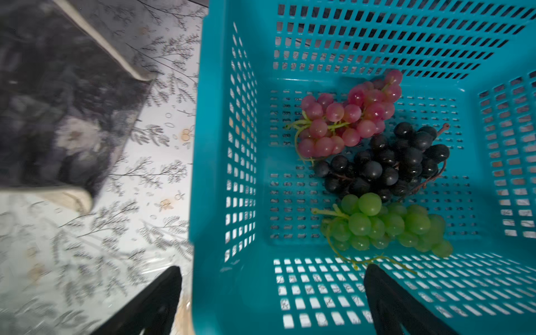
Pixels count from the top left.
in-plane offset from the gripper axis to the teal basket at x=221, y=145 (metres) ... left by 0.030 and up by 0.050
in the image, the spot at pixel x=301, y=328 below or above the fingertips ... below
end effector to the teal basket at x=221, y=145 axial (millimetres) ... 42
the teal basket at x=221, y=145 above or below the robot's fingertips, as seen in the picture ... above
